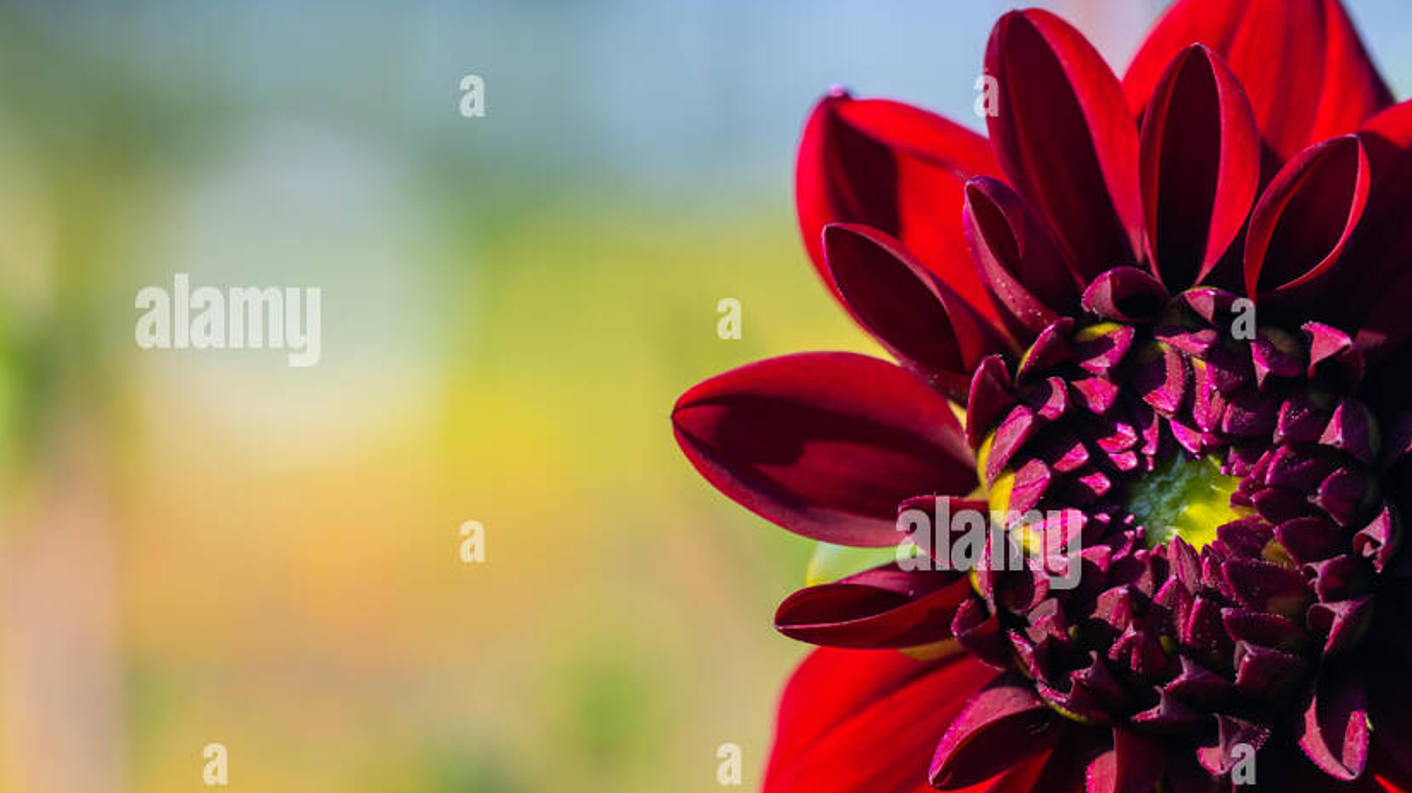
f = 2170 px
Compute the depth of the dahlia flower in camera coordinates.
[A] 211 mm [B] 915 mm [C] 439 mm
A
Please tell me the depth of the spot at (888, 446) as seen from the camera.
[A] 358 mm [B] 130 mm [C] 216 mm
C
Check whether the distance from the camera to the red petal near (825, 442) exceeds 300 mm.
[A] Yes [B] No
B
